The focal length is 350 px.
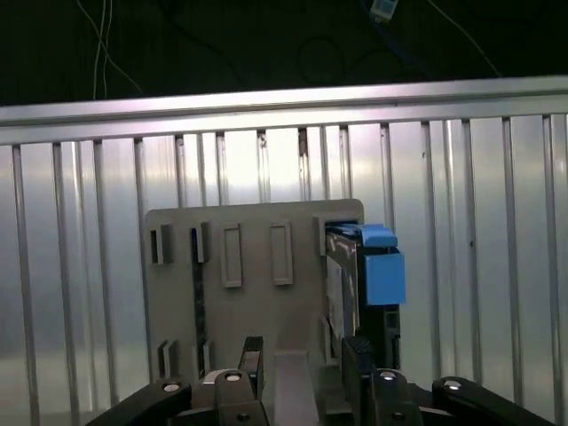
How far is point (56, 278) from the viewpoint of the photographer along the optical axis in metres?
0.336

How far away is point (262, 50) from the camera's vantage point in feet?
3.719

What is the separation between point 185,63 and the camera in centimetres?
113.9

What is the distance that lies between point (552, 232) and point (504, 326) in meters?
0.101

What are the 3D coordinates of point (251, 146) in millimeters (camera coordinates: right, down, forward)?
(-29, -67, 336)

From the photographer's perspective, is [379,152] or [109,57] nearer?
[379,152]

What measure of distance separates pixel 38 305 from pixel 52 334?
0.031 m

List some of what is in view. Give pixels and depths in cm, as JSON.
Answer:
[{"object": "tray", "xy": [239, 310], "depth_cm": 32.8}, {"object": "disk", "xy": [373, 265], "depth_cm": 17.9}]

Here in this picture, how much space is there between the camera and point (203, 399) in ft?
0.359

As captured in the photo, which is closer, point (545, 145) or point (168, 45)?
point (545, 145)

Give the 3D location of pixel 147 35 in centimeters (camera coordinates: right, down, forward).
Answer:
(-43.7, -59.0, 113.9)

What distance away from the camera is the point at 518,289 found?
1.104 ft

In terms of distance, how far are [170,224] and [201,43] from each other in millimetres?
1002

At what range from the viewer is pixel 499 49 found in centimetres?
113.7

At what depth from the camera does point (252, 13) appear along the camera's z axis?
112.8 centimetres

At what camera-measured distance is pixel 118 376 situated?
0.339m

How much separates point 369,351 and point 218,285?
8.43 inches

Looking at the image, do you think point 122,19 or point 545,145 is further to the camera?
point 122,19
